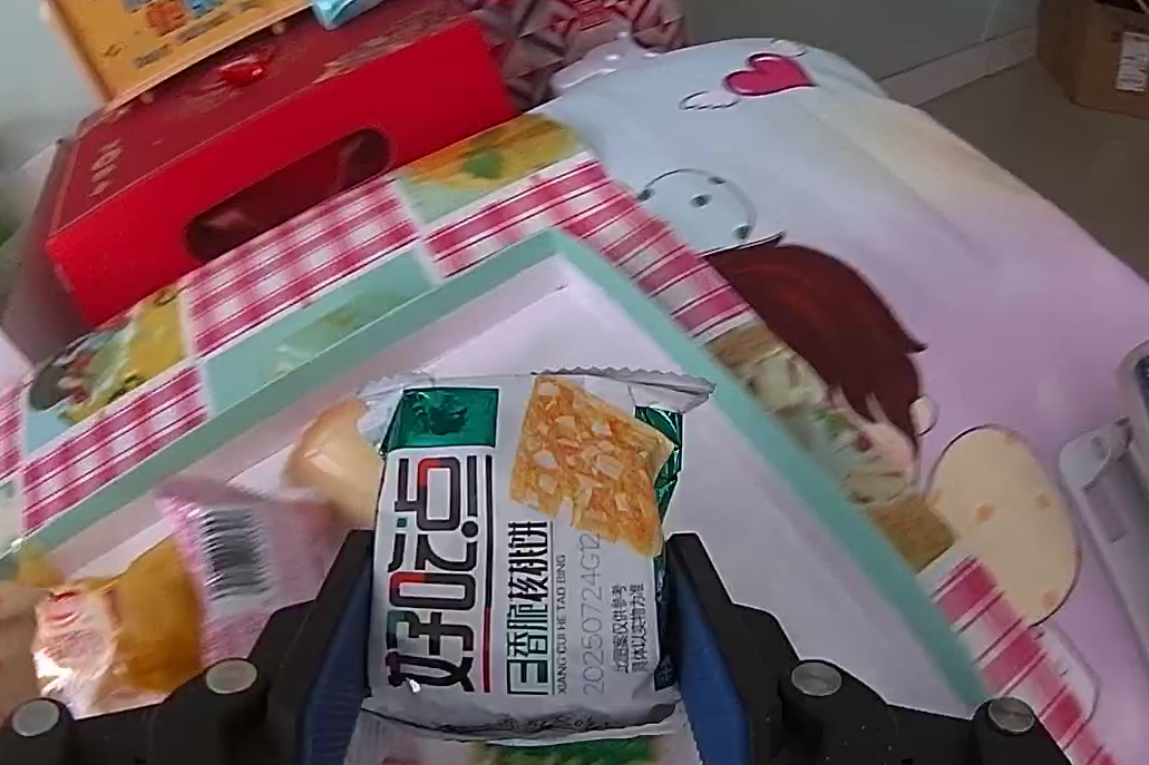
Prompt: Camera distance of the biscuit packet at [524, 493] in cm? Digits only.
Response: 11.2

Prompt: Tell me how wide the biscuit packet at [524, 493] is. Give it in cm. Digits only.
Response: 4.7

